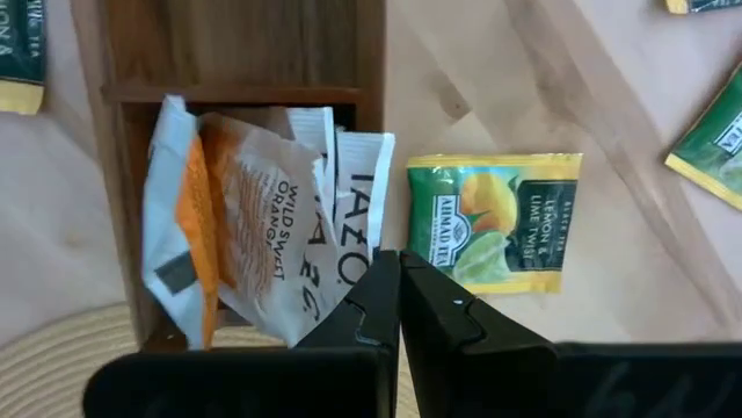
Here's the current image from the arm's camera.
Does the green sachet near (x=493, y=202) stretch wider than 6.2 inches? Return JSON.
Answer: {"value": false}
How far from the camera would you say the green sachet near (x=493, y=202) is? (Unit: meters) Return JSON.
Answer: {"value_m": 0.163}
